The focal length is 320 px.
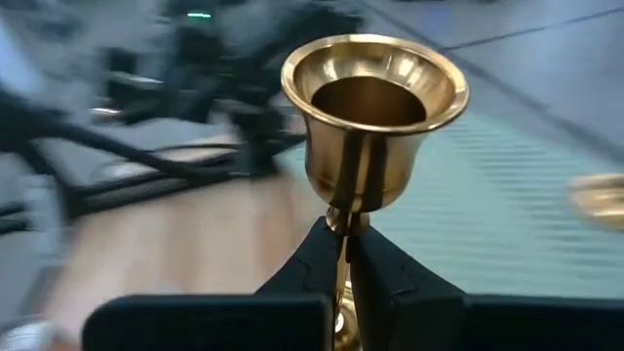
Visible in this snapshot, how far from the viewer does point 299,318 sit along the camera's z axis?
0.113 ft

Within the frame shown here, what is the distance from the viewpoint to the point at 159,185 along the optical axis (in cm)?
61.1

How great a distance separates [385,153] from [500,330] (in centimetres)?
4.4

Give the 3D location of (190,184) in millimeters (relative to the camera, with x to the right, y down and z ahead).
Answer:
(-237, 13, 611)

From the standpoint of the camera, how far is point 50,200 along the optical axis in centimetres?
53.0

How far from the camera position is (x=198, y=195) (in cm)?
60.2

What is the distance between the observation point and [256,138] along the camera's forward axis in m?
0.582

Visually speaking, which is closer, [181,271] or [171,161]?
[181,271]

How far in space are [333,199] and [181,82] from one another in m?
0.373

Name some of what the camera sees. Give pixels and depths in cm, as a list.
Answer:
- short gold candlestick (371, 111): 9.6 cm

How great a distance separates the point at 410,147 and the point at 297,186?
51.4 cm

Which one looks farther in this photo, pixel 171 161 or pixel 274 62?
pixel 171 161

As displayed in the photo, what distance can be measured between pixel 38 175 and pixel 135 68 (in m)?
0.321

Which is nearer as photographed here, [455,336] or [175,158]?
[455,336]

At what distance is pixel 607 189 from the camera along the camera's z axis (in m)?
0.270

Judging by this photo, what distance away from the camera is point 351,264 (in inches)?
3.50

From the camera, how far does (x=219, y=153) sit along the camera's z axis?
66.7cm

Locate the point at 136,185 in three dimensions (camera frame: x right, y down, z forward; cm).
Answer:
(-34.8, 1.6, 62.0)
